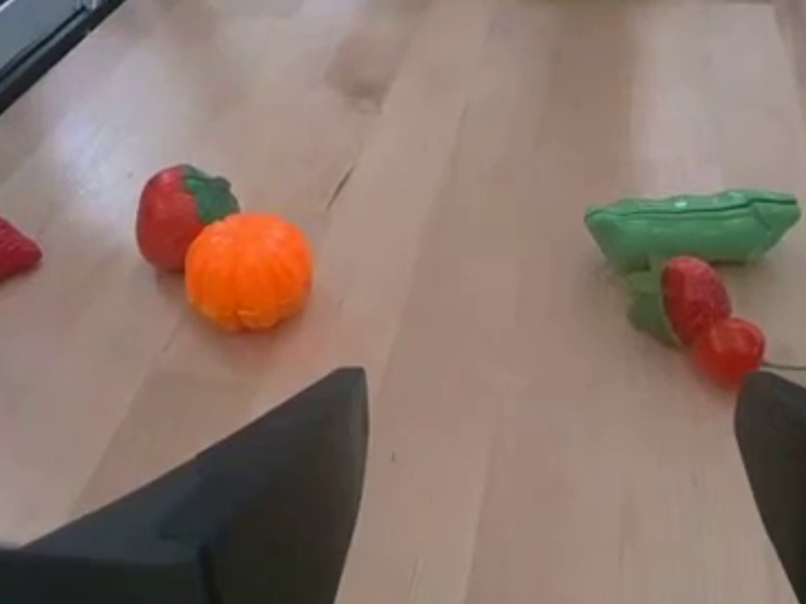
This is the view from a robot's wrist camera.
As the camera sees it, on which side, right or left, is the green pea pod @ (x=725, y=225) free to be touched without a sideways swipe also catching the red fruit @ (x=186, y=195)?
=> Right
Which half of a mirrored copy of this photo contains the green pea pod, left or right?
=> Left
